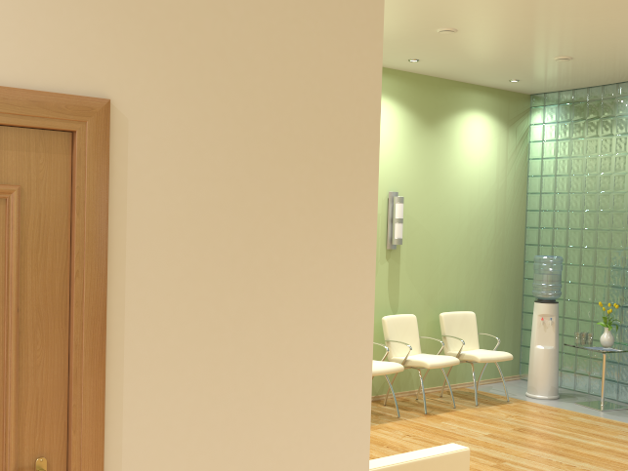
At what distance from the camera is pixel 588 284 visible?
9.39m

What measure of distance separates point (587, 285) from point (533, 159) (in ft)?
5.35

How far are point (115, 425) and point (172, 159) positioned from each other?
79 cm

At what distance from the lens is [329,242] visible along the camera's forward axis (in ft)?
9.69

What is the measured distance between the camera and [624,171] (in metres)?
9.01

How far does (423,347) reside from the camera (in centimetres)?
914

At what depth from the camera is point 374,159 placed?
3069 millimetres

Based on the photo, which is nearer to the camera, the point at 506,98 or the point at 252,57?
the point at 252,57

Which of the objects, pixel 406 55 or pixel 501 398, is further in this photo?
pixel 501 398

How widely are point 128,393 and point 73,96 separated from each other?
0.85 metres

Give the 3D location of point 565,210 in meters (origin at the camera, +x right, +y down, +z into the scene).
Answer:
(2.83, -0.28, 9.68)

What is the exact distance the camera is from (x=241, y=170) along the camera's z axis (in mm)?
2719

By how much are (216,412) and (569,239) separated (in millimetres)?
7640

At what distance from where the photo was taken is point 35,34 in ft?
7.56

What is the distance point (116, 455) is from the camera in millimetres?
2479

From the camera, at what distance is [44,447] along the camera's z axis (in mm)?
2355

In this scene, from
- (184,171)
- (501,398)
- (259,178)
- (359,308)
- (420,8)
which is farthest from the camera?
(501,398)

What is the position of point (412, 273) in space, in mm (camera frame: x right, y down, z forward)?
(1028, 398, 8995)

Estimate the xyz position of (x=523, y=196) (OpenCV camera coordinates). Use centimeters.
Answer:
(244, -45, 1010)

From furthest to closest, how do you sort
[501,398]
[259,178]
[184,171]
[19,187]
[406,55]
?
1. [501,398]
2. [406,55]
3. [259,178]
4. [184,171]
5. [19,187]

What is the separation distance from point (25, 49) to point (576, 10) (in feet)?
15.7

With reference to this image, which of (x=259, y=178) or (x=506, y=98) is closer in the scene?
(x=259, y=178)

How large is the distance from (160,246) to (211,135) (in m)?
0.38
